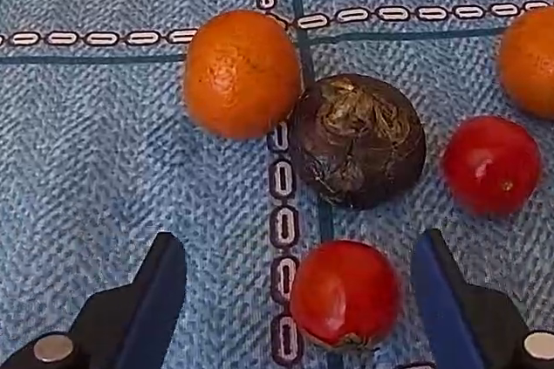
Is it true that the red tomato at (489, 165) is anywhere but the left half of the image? yes
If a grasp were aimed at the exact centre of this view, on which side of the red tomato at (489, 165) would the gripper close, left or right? left
